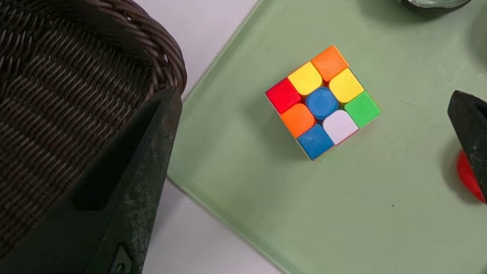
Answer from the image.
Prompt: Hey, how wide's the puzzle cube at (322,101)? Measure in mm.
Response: About 55 millimeters across.

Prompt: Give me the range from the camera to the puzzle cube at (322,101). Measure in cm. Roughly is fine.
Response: The camera is 23 centimeters from the puzzle cube at (322,101).

